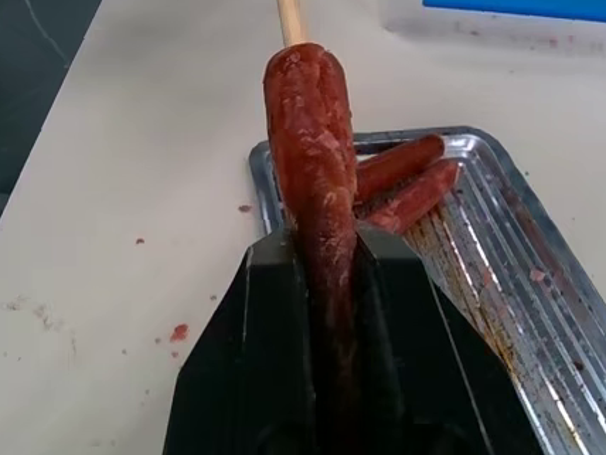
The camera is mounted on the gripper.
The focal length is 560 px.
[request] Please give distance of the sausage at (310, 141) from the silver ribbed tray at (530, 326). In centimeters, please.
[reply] 17.5 cm
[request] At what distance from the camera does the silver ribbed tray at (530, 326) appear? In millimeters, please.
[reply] 230 mm
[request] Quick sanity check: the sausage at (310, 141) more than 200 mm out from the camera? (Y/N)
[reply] N
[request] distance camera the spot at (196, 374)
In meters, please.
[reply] 0.064 m
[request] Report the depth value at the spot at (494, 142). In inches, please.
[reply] 11.5 in
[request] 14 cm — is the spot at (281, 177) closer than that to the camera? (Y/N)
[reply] Y
